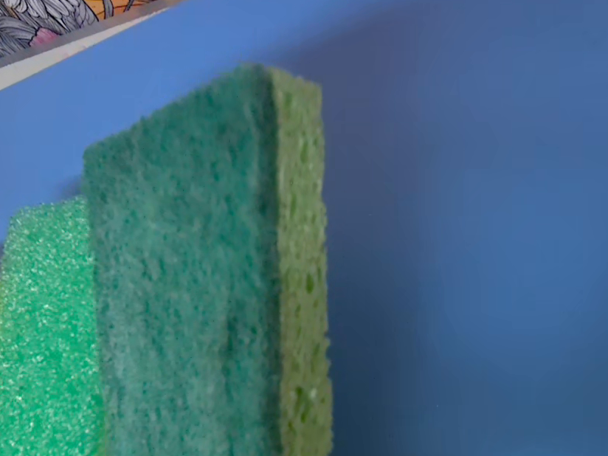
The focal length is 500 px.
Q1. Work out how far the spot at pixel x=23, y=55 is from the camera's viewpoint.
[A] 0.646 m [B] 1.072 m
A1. A

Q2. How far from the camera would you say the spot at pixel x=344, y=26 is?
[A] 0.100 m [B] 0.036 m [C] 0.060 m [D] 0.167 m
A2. D

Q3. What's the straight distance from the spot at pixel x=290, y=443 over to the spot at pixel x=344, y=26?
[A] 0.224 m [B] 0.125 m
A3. B

